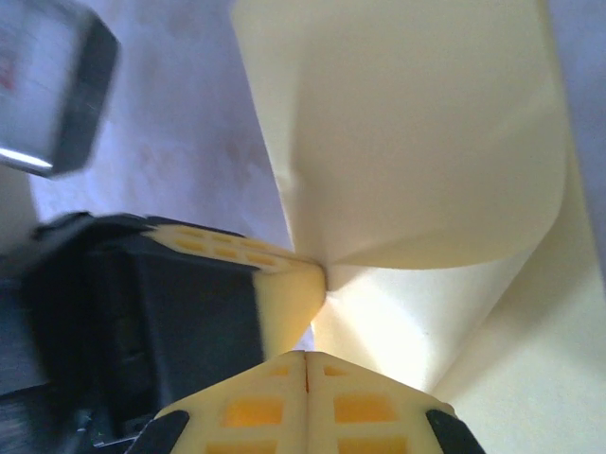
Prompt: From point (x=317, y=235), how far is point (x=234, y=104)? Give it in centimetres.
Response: About 7.2 cm

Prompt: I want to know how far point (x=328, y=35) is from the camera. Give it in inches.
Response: About 4.9 in

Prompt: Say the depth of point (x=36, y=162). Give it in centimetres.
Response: About 8.7 cm

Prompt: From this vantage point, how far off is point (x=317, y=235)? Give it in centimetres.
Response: About 14.5 cm

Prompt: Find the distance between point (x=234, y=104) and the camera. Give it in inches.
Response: About 6.6 in

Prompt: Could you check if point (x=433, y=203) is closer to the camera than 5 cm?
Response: No

